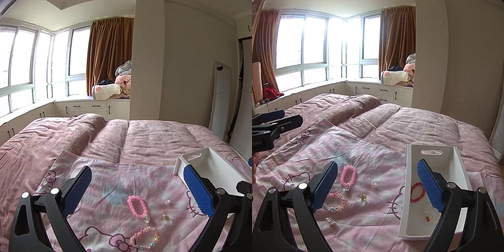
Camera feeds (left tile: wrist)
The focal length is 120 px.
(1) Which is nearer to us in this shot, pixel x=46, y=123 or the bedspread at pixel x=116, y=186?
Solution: the bedspread at pixel x=116, y=186
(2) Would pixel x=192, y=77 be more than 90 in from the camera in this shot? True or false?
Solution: false
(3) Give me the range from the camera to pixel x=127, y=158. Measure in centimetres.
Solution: 53.3 cm
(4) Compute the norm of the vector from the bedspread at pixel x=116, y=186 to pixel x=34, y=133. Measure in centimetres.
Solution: 80.6 cm
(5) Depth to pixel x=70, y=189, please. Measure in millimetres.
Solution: 72 mm
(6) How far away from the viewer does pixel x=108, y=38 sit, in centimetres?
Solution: 178.3 cm
